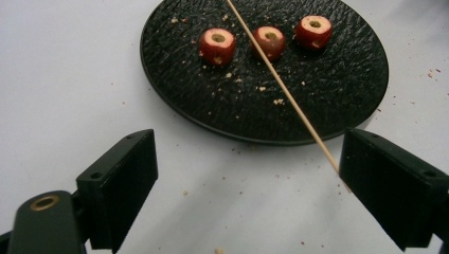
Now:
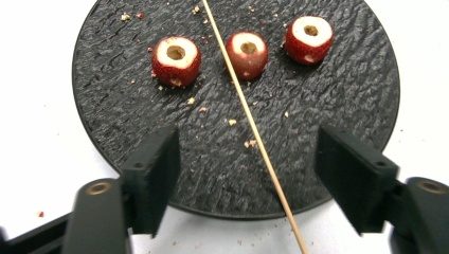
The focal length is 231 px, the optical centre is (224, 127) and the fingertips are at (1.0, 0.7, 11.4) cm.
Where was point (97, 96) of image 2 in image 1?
[160, 69]
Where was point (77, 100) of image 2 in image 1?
[146, 69]
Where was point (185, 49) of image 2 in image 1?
[224, 36]
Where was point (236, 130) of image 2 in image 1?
[265, 94]
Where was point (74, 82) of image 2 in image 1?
[142, 58]
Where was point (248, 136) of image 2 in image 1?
[276, 97]
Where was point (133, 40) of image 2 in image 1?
[181, 36]
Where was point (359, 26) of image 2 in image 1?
[350, 24]
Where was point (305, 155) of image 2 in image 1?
[322, 106]
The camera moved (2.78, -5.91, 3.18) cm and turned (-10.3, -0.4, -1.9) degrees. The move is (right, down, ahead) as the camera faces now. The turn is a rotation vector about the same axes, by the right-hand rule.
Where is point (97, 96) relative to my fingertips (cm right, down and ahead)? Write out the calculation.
In image 1: (160, 69)
Lens distortion: small
Corrected for the turn = (160, 69) rotated by (10.3, 0.4, 1.9) degrees = (160, 20)
Parallax in y = 20 - 96 = -76 px
Pixels from centre = 20 - 127 = -107 px
Depth = (focal length * move down - pixels from centre * move ahead) / parallax = (231 * (-5.91) - (-107) * 3.18) / (-76) = (-1365.21 - (-340.26)) / (-76) = -1024.95 / (-76) = 13.5 cm
Right of the camera = (x - centre x) * depth / focal length = (97 - 224) * 13.5 / 231 = -7.4 cm
Down from the camera = (y - centre y) * depth / focal length = (96 - 127) * 13.5 / 231 = -1.8 cm
From the fingertips = (right, down, depth) - fingertips = (-7.4, -1.8, 13.5) - (1.0, 0.7, 11.4) = (-8.4, -2.5, 2.1) cm
Between the fingers? no
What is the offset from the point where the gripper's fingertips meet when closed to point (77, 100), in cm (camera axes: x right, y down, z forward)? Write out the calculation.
In image 1: (146, 69)
Lens distortion: small
Corrected for the turn = (146, 69) rotated by (10.3, 0.4, 1.9) degrees = (146, 20)
Parallax in y = 20 - 100 = -80 px
Pixels from centre = 20 - 127 = -107 px
Depth = (focal length * move down - pixels from centre * move ahead) / parallax = (231 * (-5.91) - (-107) * 3.18) / (-80) = (-1365.21 - (-340.26)) / (-80) = -1024.95 / (-80) = 12.8 cm
Right of the camera = (x - centre x) * depth / focal length = (77 - 224) * 12.8 / 231 = -8.1 cm
Down from the camera = (y - centre y) * depth / focal length = (100 - 127) * 12.8 / 231 = -1.5 cm
From the fingertips = (right, down, depth) - fingertips = (-8.1, -1.5, 12.8) - (1.0, 0.7, 11.4) = (-9.1, -2.2, 1.4) cm
Between the fingers? no
